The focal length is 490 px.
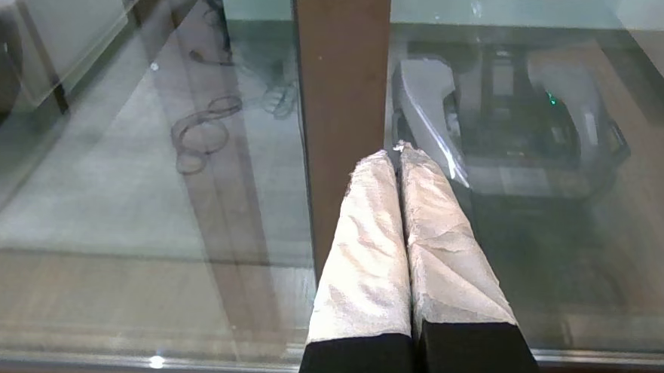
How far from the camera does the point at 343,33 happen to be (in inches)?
15.11

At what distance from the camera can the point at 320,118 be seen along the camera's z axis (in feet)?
1.465

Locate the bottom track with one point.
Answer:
[94,367]

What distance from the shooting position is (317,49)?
39.4cm

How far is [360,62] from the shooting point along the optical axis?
403mm
